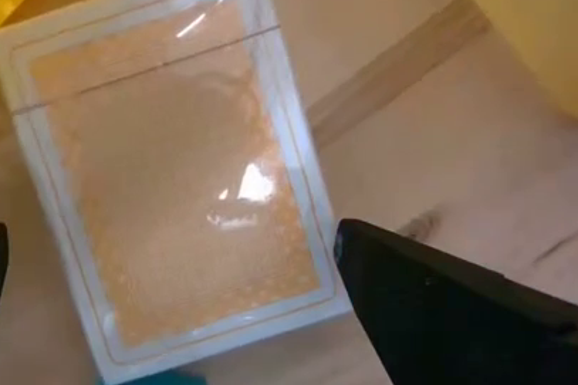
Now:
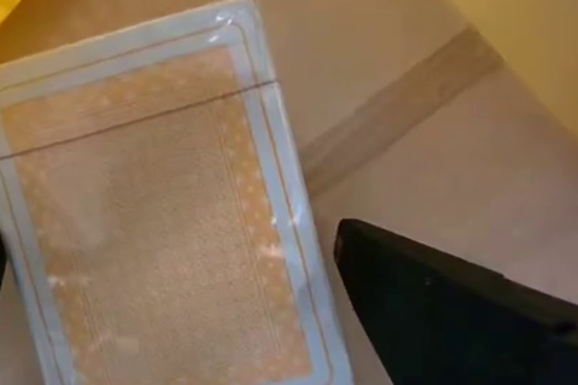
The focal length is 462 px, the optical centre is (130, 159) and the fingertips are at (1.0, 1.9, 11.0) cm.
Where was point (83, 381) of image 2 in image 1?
[113, 309]
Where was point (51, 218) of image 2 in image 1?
[79, 160]
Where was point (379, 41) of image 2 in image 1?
[386, 5]
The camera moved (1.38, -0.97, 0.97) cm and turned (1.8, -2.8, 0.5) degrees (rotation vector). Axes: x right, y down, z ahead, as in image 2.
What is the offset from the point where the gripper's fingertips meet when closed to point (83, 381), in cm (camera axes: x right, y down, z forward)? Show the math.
Match in image 1: (113, 309)
Lens distortion: small
Without the rotation = (113, 309) rotated by (-1.8, 2.8, -0.5) degrees = (137, 325)
Disparity in y = 325 − 381 = -56 px
Pixels from centre = 325 − 159 = 166 px
Depth = (focal length × move down − pixels from centre × move ahead) ÷ disparity = (462 × (-0.97) − 166 × 0.97) ÷ (-56) = (-448.14 − 161.02) ÷ (-56) = -609.16 ÷ (-56) = 10.9 cm
Right of the camera = (x − centre x) × depth ÷ focal length = (83 − 130) × 10.9 ÷ 462 = -1.1 cm
Down from the camera = (y − centre y) × depth ÷ focal length = (381 − 159) × 10.9 ÷ 462 = 5.2 cm
Offset = (right, down, depth) − fingertips = (-1.1, 5.2, 10.9) − (1.0, 1.9, 11.0) = (-2.1, 3.3, -0.1) cm
If I closed now, would that point be between the fingertips? no
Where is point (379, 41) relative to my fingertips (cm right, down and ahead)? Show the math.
Match in image 1: (386, 5)
Lens distortion: small
Without the rotation = (386, 5) rotated by (-1.8, 2.8, -0.5) degrees = (412, 14)
Disparity in x = 412 − 379 = 33 px
Pixels from centre = 412 − 130 = 282 px
Depth = (focal length × move right − pixels from centre × move ahead) ÷ disparity = (462 × 1.38 − 282 × 0.97) ÷ 33 = (637.56 − 273.54) ÷ 33 = 364.02 ÷ 33 = 11.0 cm
Right of the camera = (x − centre x) × depth ÷ focal length = (379 − 130) × 11.0 ÷ 462 = 5.9 cm
Down from the camera = (y − centre y) × depth ÷ focal length = (41 − 159) × 11.0 ÷ 462 = -2.8 cm
Offset = (right, down, depth) − fingertips = (5.9, -2.8, 11.0) − (1.0, 1.9, 11.0) = (4.9, -4.7, 0.0) cm
If I closed now, would that point be between the fingertips? no
